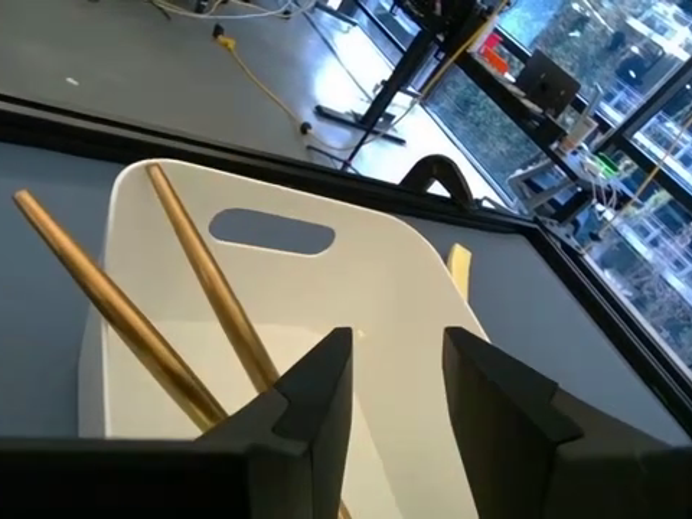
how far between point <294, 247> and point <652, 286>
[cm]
329 centimeters
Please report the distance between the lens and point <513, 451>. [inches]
3 inches
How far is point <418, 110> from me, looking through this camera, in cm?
403 centimeters
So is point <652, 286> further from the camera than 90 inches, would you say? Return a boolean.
True
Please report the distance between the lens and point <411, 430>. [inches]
8 inches
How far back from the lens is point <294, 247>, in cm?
30 centimeters
